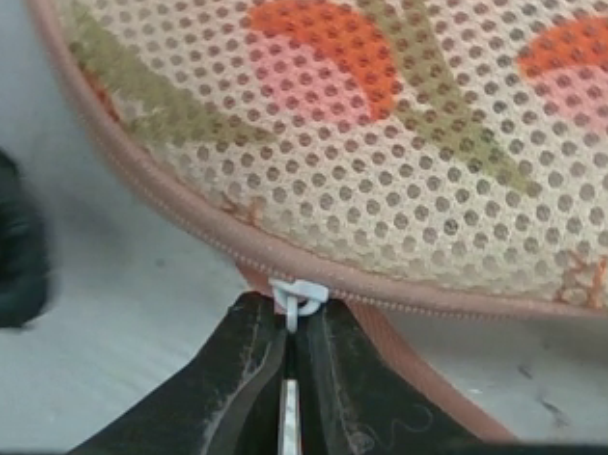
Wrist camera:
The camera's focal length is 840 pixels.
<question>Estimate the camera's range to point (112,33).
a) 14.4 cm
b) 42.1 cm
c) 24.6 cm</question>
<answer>a</answer>
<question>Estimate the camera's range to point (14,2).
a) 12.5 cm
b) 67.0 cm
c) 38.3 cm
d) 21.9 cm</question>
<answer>d</answer>
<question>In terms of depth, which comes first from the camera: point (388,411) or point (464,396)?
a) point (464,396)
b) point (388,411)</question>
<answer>b</answer>
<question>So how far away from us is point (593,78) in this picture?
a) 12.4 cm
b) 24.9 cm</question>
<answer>a</answer>
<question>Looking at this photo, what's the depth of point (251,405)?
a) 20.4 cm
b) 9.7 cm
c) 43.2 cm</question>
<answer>b</answer>
